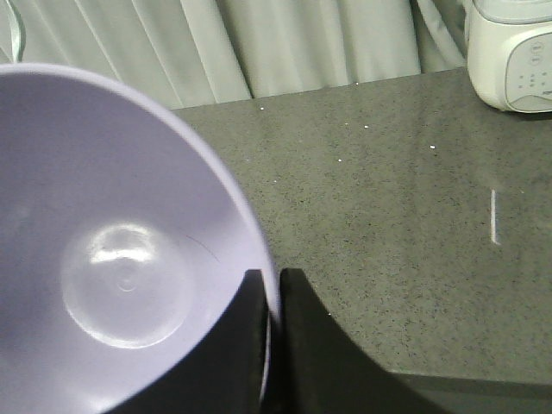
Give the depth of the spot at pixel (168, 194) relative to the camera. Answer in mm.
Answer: Approximately 158 millimeters.
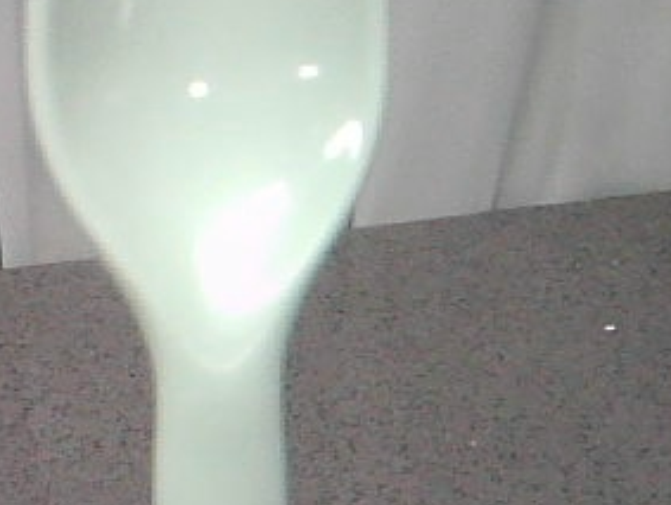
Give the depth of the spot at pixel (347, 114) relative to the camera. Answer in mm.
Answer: Approximately 138 millimeters.
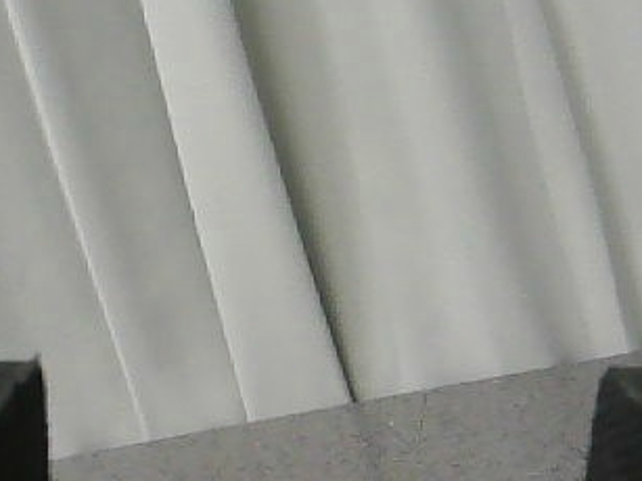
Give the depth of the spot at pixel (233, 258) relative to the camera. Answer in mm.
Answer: Approximately 854 millimeters.
